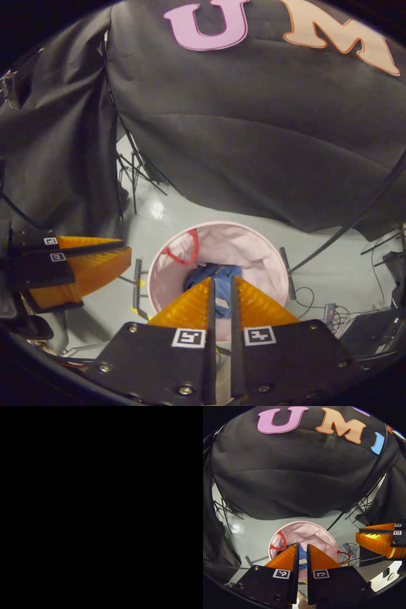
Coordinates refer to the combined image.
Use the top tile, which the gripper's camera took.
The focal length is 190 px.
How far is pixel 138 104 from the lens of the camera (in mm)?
600

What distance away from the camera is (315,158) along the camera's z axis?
47.1 centimetres

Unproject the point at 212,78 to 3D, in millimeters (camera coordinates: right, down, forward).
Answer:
(16, -426, 418)

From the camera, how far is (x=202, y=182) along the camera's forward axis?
34.12 inches

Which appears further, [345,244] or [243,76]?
[345,244]

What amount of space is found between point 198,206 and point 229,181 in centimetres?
38.2

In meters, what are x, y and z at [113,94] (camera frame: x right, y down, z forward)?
(-0.413, -0.547, 0.591)

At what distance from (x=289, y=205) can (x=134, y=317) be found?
3.780ft

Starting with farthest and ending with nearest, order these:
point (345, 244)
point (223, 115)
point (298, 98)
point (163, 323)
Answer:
point (345, 244)
point (223, 115)
point (298, 98)
point (163, 323)

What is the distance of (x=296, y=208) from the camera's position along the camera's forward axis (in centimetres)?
74.5

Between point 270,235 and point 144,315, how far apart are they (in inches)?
37.66

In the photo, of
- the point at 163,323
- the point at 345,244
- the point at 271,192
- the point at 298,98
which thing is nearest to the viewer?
the point at 163,323

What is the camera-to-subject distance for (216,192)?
89.4 cm

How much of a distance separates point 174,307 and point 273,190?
2.263 feet

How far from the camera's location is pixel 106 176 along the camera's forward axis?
0.81m

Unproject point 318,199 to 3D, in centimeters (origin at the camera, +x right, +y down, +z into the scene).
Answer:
(45.9, -2.0, 61.6)

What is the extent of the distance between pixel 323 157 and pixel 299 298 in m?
0.84

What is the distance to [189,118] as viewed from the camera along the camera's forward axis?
22.39 inches

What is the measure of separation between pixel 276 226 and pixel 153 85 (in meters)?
1.02

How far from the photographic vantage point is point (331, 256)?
2.772ft

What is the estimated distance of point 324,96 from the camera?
12.31 inches

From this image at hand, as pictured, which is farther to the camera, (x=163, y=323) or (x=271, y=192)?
(x=271, y=192)

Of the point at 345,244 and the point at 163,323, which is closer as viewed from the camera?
the point at 163,323
